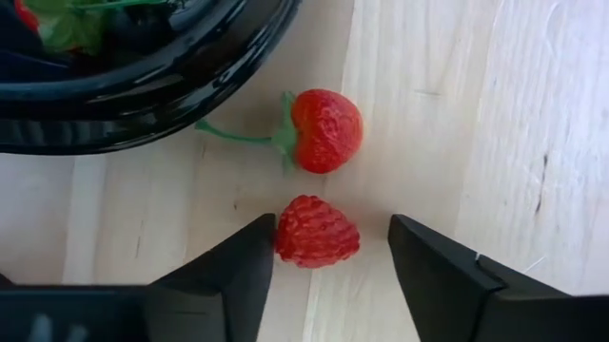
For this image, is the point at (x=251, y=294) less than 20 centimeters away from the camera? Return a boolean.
true
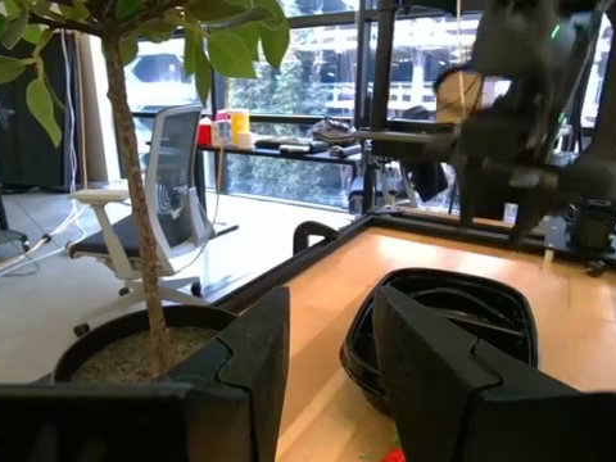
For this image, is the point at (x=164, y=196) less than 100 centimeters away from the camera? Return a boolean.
false
